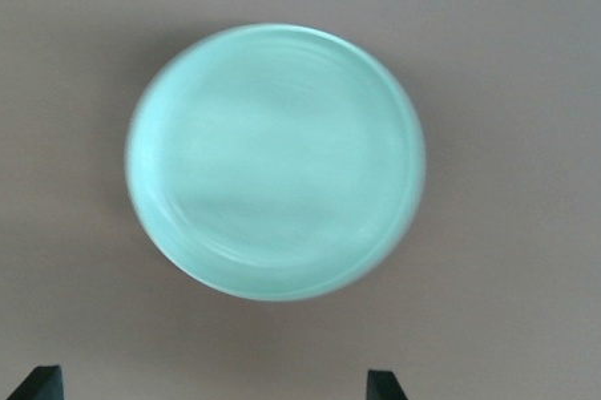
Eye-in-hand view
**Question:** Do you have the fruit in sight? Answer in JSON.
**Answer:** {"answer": false}

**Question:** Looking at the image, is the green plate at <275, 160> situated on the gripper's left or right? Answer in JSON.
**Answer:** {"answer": "right"}

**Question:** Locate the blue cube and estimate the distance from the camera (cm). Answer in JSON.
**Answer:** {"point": null, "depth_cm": null}

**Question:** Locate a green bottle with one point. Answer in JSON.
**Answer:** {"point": null}

